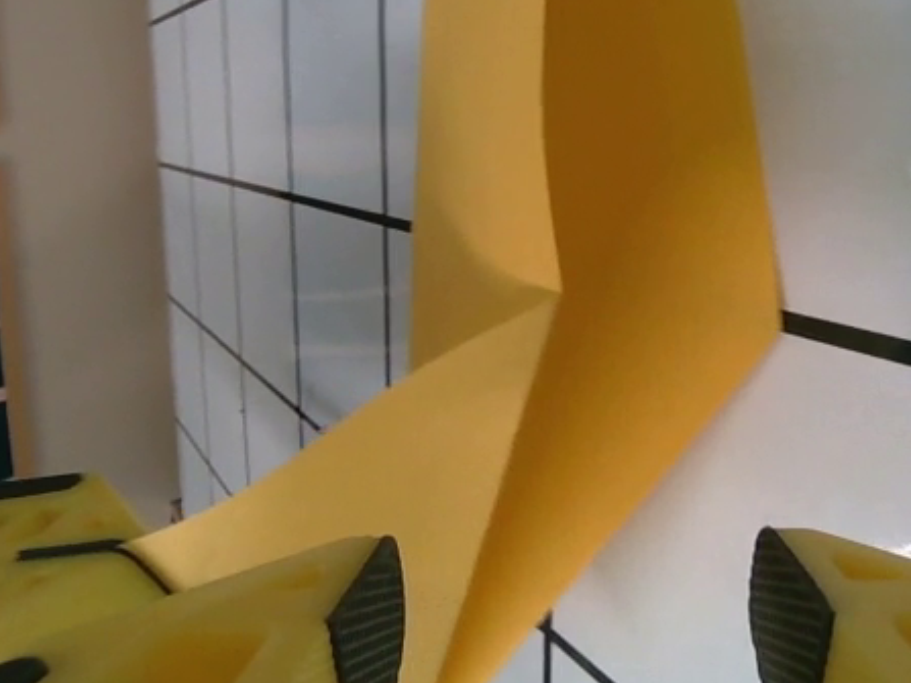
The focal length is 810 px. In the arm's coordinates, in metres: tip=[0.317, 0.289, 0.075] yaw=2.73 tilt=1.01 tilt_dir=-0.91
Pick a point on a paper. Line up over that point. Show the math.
Paper: at (594, 308)
Spot straight below the gripper: (890, 475)
Error right in the image ≈ -0.063 m
Error up in the image ≈ 0.024 m
Image right, in the arm's axes = (cos(yaw), sin(yaw)) = (cos(2.73), sin(2.73)) = (-0.916, 0.400)
Image up, in the arm's axes = (-sin(yaw), cos(yaw)) = (-0.400, -0.916)
Move = error right * image right + error up * image up = -0.063 * (-0.916, 0.400) + 0.024 * (-0.400, -0.916) = (0.048, -0.047) m
Target = tip + move = (0.317, 0.289) + (0.048, -0.047) = (0.365, 0.242) m
Distance to move = sqrt(0.048^2 + (-0.047)^2) = 0.067 m
Lined up to begin with (within 0.02 m)? 0.067 >= 0.02, so no
